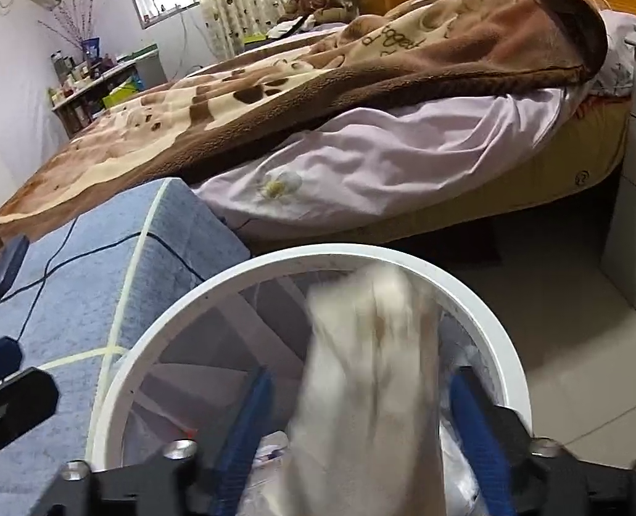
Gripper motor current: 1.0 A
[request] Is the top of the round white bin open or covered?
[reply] Open
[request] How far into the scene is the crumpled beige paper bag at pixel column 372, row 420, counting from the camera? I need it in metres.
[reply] 0.10 m
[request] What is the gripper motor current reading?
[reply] 1.0 A
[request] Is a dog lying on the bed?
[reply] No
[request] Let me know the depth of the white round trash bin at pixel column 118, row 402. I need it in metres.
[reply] 0.20 m
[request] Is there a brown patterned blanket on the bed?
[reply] Yes, there is.
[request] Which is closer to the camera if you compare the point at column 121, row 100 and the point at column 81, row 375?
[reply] the point at column 81, row 375
